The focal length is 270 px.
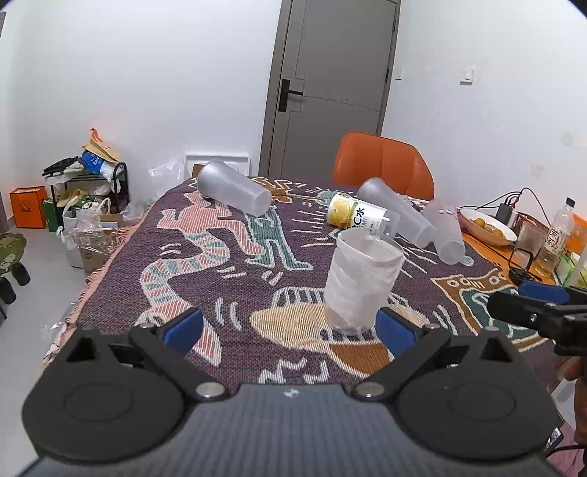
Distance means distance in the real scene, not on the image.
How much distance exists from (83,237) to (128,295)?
110.5 cm

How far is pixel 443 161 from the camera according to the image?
1250 mm

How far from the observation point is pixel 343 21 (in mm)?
1418

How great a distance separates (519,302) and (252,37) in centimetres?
195.6

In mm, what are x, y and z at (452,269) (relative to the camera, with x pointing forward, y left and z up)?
(429, -292, -45)

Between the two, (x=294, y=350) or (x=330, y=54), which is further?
(x=330, y=54)

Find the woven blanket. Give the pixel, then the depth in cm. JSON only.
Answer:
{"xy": [228, 278], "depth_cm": 33.6}

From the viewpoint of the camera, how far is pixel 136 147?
1630mm

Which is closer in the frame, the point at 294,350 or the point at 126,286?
the point at 294,350

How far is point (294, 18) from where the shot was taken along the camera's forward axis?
4.511ft

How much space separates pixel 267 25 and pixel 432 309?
1906 mm

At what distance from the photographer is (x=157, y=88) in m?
1.465

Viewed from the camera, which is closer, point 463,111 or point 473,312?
point 473,312

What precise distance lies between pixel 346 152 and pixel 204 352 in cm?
89.5

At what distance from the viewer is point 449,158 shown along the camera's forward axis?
1.204m

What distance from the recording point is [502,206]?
0.682m

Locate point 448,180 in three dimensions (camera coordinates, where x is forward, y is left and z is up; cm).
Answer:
(122.4, -82.1, 33.7)

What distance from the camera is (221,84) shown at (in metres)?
1.553
